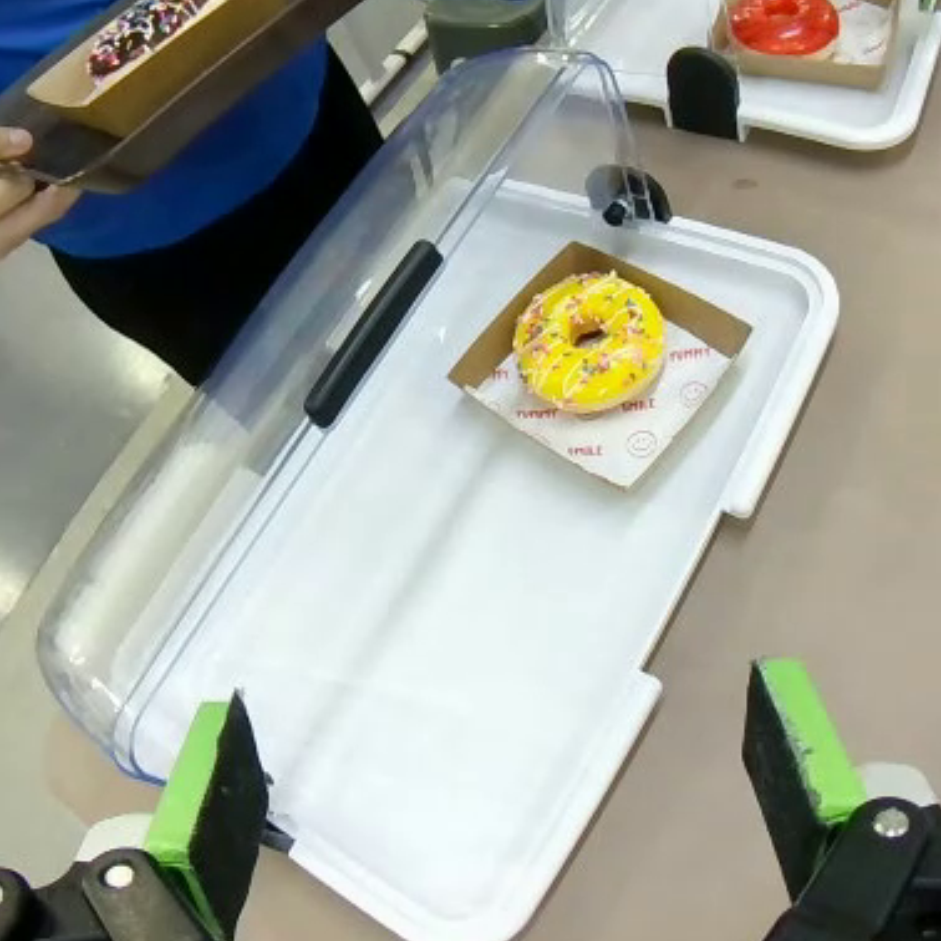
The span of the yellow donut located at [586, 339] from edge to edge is 9 centimetres.
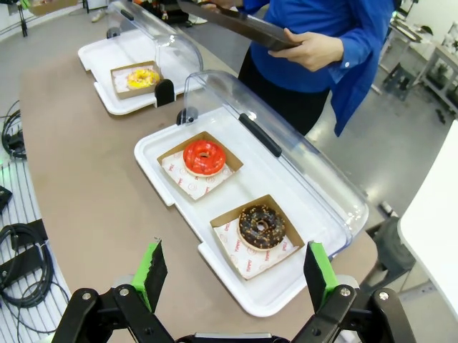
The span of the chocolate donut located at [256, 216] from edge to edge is 9 centimetres.
